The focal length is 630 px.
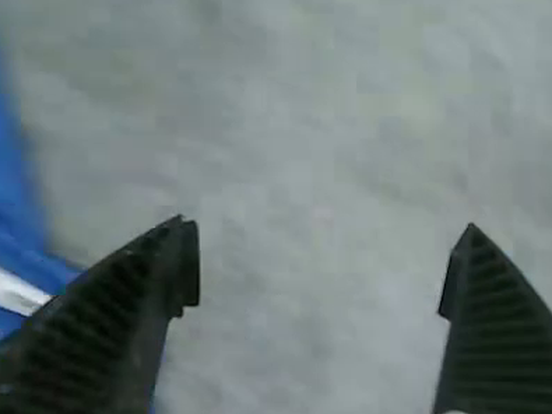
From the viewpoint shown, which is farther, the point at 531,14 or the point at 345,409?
the point at 345,409

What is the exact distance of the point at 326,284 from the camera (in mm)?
228

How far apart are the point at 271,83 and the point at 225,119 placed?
1.9cm

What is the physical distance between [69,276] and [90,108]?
0.191 ft

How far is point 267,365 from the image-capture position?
243 millimetres

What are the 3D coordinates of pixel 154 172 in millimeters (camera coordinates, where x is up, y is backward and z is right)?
(11, -205, -40)

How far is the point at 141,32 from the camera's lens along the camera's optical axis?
18.4cm

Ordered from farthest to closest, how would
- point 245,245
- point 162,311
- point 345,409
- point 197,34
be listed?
point 345,409
point 245,245
point 197,34
point 162,311

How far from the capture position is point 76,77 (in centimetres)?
18.8

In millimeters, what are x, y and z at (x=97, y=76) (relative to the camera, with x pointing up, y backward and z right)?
(40, -189, -55)

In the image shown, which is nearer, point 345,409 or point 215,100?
point 215,100

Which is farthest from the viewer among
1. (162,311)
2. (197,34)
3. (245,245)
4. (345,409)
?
(345,409)

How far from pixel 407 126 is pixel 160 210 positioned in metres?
0.085

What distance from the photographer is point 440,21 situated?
0.190 metres

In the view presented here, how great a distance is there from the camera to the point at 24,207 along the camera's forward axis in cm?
20.0

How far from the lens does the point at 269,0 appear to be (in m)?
0.182

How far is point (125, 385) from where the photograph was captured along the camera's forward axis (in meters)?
0.093

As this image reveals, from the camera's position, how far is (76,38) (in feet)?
0.600

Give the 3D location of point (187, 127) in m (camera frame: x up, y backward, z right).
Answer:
(0.025, -0.198, -0.028)

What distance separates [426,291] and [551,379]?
14.2 centimetres

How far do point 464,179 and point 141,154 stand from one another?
106 millimetres

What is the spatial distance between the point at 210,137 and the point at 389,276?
8.1cm
